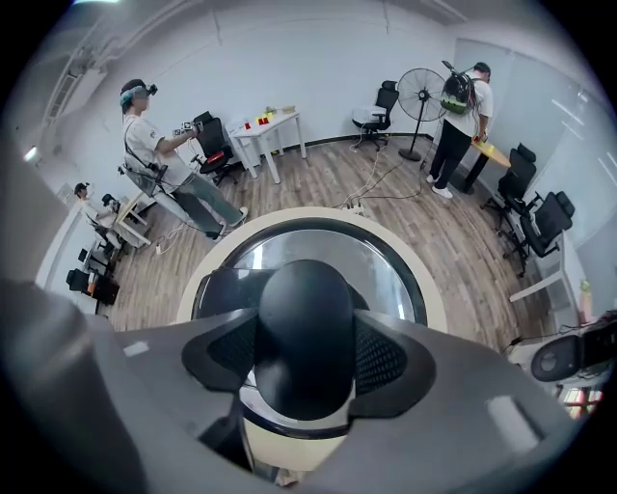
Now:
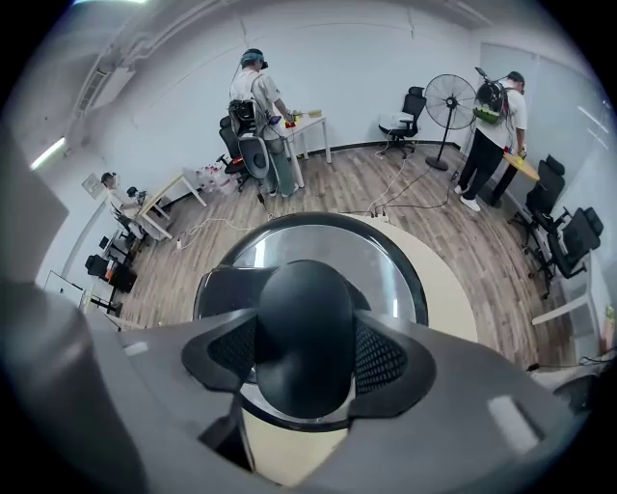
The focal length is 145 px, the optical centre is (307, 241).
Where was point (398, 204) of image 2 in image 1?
[372, 195]
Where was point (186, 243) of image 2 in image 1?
[165, 248]
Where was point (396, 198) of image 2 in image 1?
[370, 190]
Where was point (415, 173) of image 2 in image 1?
[389, 165]
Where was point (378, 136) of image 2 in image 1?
[352, 130]
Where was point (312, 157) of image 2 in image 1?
[288, 153]
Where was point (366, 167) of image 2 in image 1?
[341, 161]
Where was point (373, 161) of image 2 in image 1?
[347, 155]
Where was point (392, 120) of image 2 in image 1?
[365, 113]
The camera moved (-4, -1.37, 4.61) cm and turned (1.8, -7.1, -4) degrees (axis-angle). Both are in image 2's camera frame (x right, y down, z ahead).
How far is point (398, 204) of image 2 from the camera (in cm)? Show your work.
Match in image 1: (372, 195)
Lens distortion: too large to triangulate
Estimated depth ≈ 151.5 cm
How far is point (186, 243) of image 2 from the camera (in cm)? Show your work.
Match in image 1: (165, 248)
Lens distortion: too large to triangulate
Estimated depth ≈ 199.8 cm
